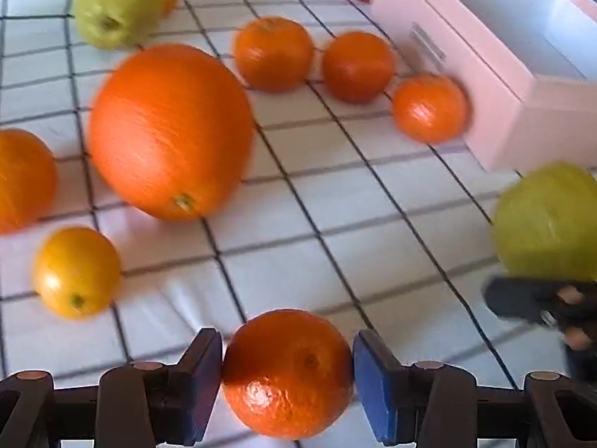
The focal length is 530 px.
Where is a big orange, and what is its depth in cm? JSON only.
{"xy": [169, 118], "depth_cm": 19.1}
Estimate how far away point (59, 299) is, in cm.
17.6
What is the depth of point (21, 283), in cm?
19.8
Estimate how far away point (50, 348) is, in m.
0.181
